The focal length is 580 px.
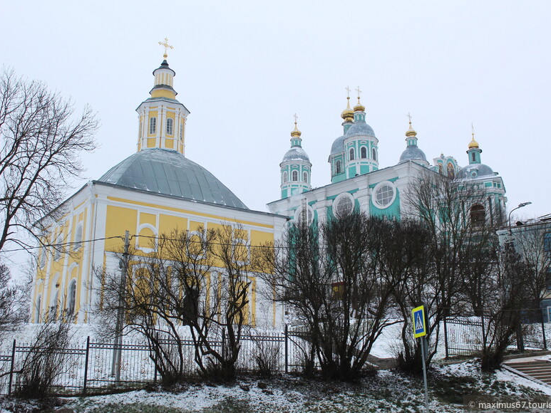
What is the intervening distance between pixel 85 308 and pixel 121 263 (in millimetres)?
9182

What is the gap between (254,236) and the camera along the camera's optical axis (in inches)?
1211

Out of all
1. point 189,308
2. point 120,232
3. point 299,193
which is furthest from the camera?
point 299,193

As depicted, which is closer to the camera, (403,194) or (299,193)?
(403,194)

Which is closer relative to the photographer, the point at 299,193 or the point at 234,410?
the point at 234,410

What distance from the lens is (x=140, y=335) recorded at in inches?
744

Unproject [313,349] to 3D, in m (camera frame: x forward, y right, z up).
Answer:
(15.32, 1.02, -3.79)

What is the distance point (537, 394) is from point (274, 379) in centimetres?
662

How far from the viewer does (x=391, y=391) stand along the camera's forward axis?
14.4 meters

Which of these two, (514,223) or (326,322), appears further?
(514,223)

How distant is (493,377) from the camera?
1584cm

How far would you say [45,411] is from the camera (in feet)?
38.8

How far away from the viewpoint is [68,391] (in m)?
13.2

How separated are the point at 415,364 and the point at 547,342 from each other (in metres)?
8.69

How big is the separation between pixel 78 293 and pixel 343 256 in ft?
47.4

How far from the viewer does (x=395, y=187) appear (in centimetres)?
4069

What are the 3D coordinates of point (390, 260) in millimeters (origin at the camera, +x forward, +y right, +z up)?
(16304, 3218, -1509)

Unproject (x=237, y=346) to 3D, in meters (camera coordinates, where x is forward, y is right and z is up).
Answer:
(14.86, -0.99, -3.59)

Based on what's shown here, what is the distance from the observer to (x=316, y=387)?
46.9 feet

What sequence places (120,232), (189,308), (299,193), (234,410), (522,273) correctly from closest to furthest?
(234,410)
(189,308)
(522,273)
(120,232)
(299,193)

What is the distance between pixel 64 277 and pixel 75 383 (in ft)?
48.4

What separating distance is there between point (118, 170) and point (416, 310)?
2179 cm

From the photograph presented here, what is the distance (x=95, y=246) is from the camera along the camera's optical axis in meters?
25.7
